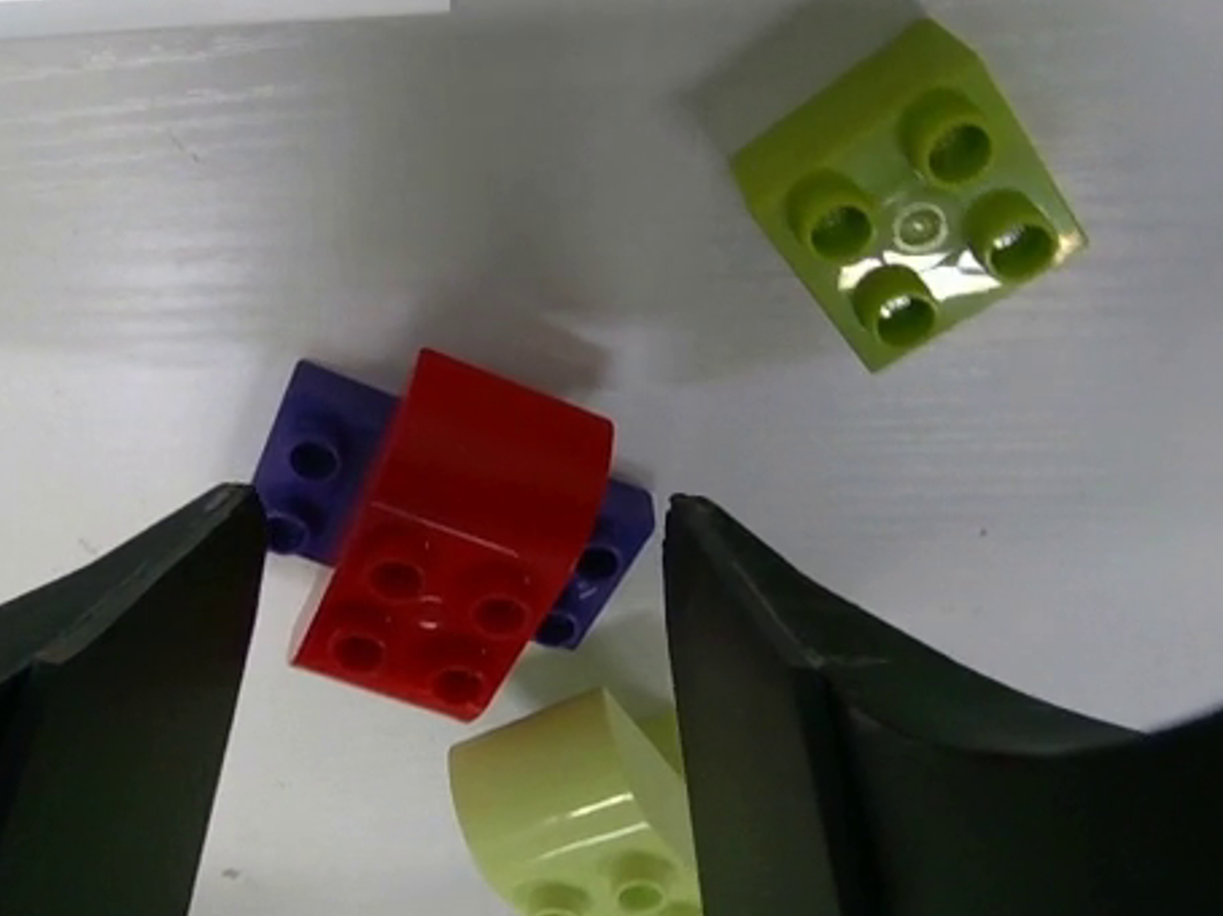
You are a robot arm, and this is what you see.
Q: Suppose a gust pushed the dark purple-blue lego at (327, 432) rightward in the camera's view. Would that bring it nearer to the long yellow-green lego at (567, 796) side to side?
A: yes
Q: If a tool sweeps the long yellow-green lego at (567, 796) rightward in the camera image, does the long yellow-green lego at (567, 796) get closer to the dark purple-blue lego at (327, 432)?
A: no
